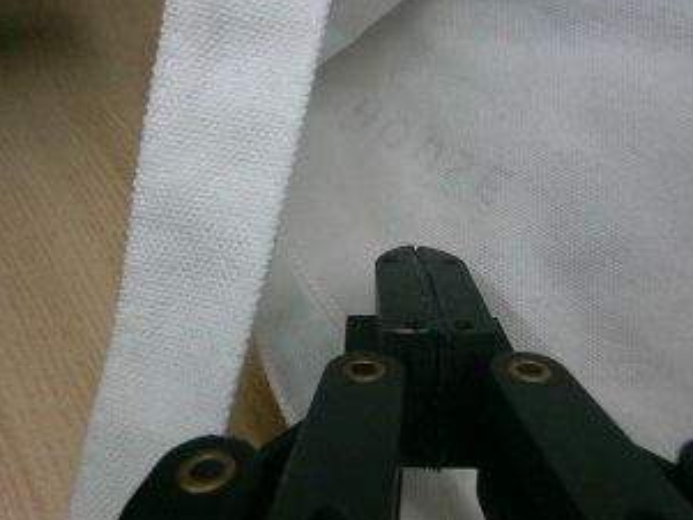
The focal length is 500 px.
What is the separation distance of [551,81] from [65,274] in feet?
0.41

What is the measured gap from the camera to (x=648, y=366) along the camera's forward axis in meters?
0.10

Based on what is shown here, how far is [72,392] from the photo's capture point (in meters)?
0.11

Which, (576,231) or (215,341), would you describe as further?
(576,231)

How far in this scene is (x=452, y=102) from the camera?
0.420ft

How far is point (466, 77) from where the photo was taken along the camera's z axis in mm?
128

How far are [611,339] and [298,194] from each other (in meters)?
0.08

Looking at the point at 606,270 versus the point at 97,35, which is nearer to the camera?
the point at 606,270

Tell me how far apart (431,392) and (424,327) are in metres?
0.01

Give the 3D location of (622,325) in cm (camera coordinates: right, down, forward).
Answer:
(5.8, 1.4, 10.2)

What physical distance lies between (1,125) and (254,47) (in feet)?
0.34

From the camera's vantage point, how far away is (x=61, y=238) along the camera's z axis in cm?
12.6

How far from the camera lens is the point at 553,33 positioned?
11.9 centimetres

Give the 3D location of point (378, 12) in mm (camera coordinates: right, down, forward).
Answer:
(9, -67, 135)

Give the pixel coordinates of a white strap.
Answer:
[219, 212]

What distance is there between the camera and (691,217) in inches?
4.07

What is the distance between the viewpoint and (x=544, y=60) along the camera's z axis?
0.391 ft
